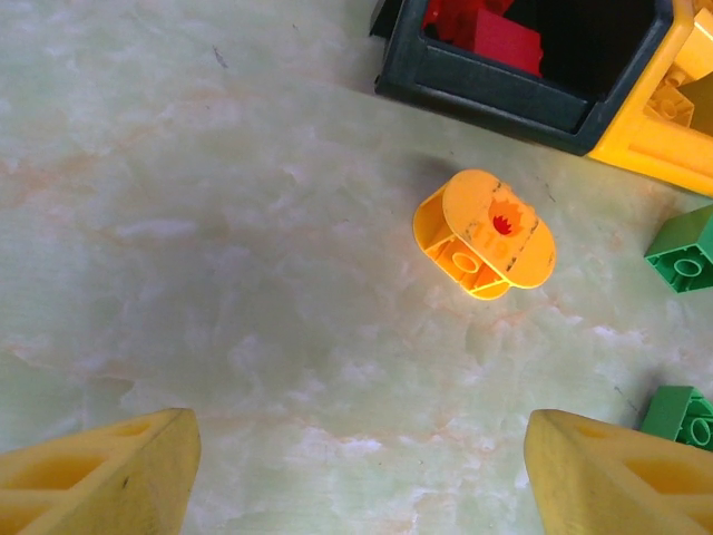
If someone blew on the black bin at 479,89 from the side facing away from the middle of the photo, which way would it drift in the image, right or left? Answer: left
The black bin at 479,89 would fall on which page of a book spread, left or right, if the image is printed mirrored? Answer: left
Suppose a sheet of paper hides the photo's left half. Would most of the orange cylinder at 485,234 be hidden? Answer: no
